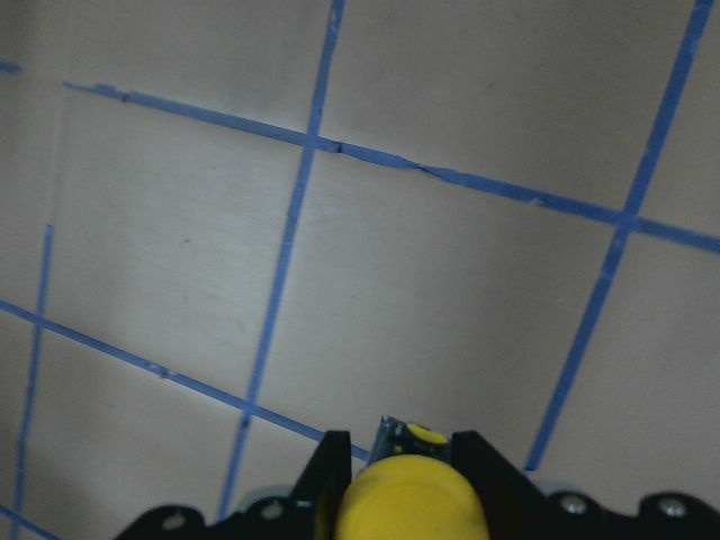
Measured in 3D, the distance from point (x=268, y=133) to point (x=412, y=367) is 21.4cm.
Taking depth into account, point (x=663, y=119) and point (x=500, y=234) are 12.4cm apart.
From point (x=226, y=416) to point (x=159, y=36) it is 32.4cm.
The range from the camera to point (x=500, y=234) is 37.2cm.
